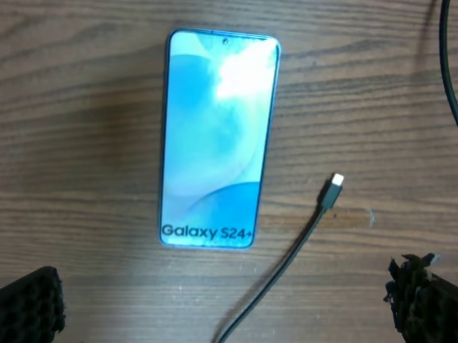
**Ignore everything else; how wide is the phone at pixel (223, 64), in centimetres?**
Around 7.4 centimetres across.

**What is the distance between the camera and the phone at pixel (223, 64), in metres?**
The depth is 0.217 metres.

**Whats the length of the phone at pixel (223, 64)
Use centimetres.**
Around 15.6 centimetres, longest side.

